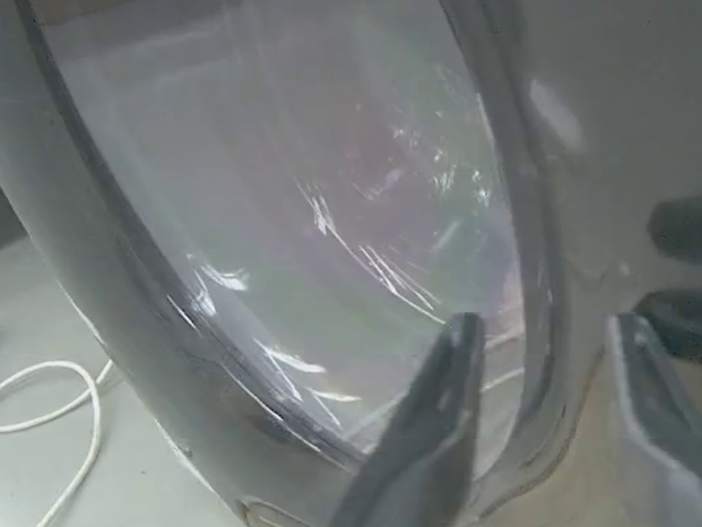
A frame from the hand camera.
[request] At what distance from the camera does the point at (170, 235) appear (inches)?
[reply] The depth is 16in.
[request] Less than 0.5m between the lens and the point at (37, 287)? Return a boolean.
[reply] False
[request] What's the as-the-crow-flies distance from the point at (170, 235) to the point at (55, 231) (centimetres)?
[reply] Around 7cm, point to point.
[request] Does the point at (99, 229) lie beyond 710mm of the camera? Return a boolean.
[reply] False
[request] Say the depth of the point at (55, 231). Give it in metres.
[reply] Its depth is about 0.43m.
